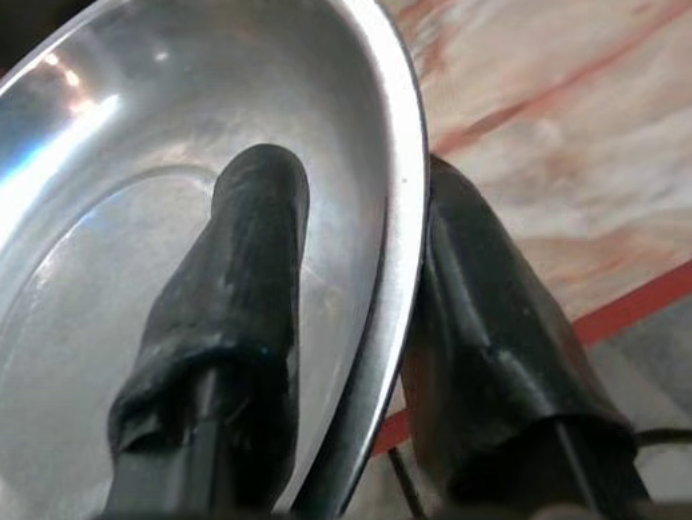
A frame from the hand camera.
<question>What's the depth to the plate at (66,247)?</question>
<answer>177 mm.</answer>
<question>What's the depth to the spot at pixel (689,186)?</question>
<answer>204 mm.</answer>
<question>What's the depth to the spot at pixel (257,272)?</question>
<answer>63 mm.</answer>
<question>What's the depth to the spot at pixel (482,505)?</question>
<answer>61 mm.</answer>
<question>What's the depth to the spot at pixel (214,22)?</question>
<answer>151 mm.</answer>
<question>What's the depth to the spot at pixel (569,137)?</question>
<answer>251 mm.</answer>
